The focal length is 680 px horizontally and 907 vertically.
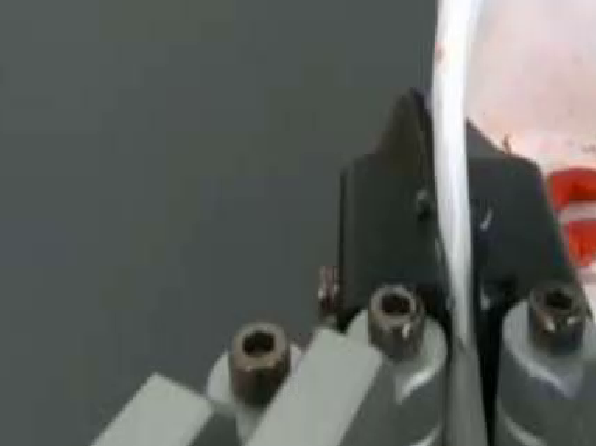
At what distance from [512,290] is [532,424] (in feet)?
0.054

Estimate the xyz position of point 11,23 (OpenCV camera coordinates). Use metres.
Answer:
(-0.133, -0.071, 0.326)

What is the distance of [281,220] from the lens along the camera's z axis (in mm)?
304

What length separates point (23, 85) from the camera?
1.022ft

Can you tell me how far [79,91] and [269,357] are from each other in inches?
9.63

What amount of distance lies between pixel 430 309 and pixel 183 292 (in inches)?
7.42

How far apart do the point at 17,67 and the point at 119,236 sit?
0.083 metres

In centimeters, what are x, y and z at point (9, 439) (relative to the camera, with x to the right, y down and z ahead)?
(-9.8, 5.5, 24.8)

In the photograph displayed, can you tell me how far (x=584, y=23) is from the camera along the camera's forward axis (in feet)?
0.679

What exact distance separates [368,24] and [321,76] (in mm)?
43

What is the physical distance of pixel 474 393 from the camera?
0.335 ft

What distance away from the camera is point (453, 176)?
0.383 feet

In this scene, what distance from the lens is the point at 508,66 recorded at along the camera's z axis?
208 millimetres

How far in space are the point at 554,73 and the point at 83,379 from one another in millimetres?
185

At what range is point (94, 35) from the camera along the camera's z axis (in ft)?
1.088

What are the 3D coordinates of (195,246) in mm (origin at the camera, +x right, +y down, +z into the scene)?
(-42, 7, 291)

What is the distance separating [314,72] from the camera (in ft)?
1.134

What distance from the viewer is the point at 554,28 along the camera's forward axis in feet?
0.675
